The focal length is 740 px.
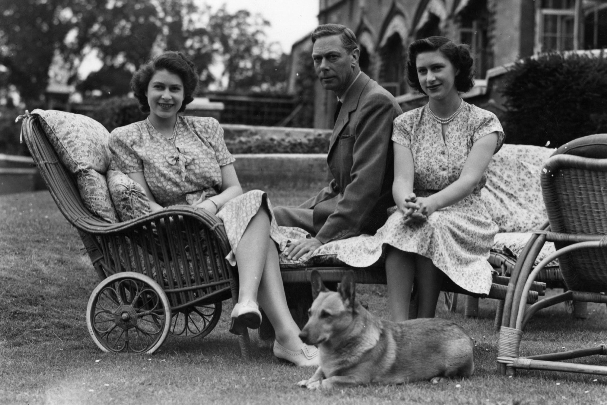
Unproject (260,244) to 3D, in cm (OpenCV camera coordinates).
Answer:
(-22, 21, 378)

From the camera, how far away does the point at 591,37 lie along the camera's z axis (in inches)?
505

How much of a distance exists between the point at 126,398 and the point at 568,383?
6.18 ft

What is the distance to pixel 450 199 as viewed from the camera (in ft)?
12.4

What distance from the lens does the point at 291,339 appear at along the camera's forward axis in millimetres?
3723

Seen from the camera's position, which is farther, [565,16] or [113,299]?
[565,16]

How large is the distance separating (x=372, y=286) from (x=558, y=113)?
8.66 feet

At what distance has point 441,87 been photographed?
13.0ft

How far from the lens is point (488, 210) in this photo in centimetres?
538

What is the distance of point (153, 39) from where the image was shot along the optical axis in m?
37.6

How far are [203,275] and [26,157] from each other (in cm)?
1755

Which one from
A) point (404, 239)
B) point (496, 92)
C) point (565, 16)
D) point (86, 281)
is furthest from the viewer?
point (565, 16)

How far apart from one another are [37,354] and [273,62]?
3641cm

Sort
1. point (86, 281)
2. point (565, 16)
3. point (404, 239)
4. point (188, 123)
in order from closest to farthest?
1. point (404, 239)
2. point (188, 123)
3. point (86, 281)
4. point (565, 16)

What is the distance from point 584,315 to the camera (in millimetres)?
5605

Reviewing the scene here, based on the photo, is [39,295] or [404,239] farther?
[39,295]

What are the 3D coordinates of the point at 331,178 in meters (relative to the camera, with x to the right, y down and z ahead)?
(0.21, -0.18, 5.57)

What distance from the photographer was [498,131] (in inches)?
156

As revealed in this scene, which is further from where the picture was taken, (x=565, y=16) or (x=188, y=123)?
(x=565, y=16)

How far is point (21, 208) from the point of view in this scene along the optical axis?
28.7 ft

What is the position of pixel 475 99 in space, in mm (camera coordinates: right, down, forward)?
(2573, -1549, 11164)

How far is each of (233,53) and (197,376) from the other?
122 ft

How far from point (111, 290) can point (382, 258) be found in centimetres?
148
